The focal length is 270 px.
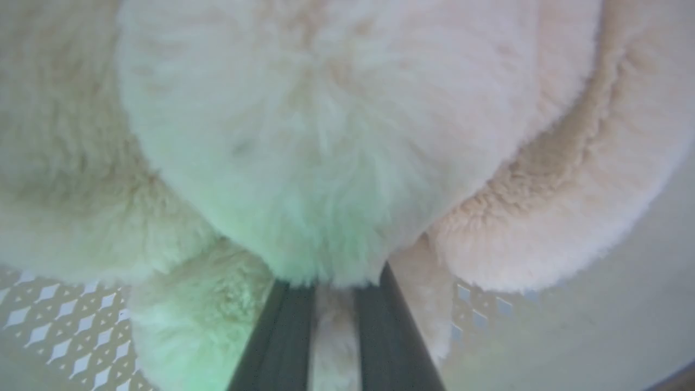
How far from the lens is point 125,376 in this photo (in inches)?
5.32

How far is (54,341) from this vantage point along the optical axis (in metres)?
0.121

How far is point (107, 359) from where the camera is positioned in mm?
134

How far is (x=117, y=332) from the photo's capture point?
14.2 cm

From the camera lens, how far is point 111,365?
0.439 feet

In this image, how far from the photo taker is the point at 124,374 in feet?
0.443
